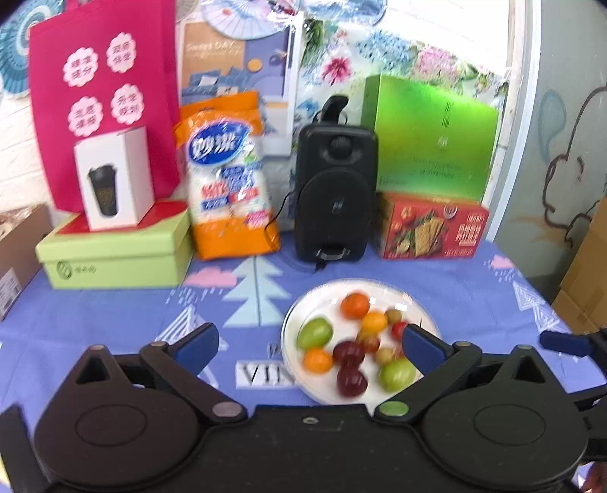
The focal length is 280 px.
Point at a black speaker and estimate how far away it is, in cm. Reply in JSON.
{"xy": [336, 171], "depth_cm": 38.7}
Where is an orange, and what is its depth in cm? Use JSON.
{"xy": [317, 360], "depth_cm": 29.8}
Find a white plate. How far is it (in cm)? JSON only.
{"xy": [321, 302], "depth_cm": 38.4}
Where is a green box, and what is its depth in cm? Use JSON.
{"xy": [437, 135], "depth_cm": 42.9}
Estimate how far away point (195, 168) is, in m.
0.383
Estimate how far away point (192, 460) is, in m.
0.041
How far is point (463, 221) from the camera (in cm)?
47.2
